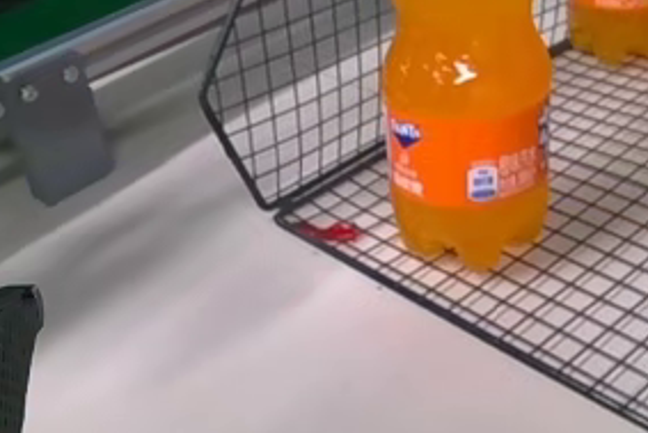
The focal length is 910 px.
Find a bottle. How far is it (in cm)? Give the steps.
Pixel: (465, 67)
Opposite edges: (388, 45), (544, 40)
Size in pixels = sqrt((544 - 388)**2 + (45 - 40)**2) = 156 px
Actual size ~ 5.4 cm
Distance = focal length * actual size / size in pixels = 910 * 5.4 / 156 = 31.5 cm
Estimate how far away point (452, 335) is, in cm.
33.1
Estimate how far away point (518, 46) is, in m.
0.310
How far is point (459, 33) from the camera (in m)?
0.306
